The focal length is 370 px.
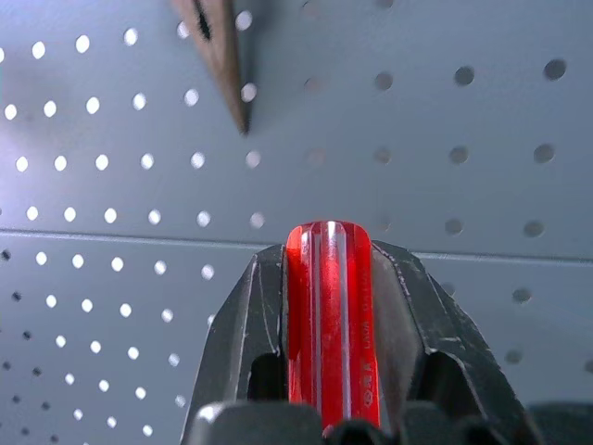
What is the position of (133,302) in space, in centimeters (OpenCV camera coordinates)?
(-7.7, 3.7, 17.2)

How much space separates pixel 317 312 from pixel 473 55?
0.090 m

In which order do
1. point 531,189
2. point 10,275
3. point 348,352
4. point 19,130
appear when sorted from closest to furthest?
point 348,352, point 531,189, point 19,130, point 10,275

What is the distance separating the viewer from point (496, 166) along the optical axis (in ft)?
0.381

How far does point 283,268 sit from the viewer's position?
0.089 meters

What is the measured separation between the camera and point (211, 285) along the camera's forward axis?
158mm

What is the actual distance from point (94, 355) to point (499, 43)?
8.72 inches

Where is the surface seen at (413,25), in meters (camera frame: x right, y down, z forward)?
(0.036, -0.062, 0.112)

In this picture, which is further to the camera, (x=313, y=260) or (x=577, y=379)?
(x=577, y=379)

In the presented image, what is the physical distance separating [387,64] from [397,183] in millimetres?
39

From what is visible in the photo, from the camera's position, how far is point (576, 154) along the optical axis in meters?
0.109

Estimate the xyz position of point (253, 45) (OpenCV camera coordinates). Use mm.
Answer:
(-15, -62, 127)

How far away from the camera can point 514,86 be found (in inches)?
4.29

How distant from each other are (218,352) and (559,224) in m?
0.113

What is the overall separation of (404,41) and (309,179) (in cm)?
5.4

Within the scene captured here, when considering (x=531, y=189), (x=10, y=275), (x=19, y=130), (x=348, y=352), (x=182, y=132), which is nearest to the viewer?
(x=348, y=352)

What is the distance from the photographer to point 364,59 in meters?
0.118

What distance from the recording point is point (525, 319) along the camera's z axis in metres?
0.126

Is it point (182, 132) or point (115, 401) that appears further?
point (115, 401)

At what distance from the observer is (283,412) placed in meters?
0.048

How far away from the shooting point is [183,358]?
0.563 ft

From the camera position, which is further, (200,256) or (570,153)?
(200,256)
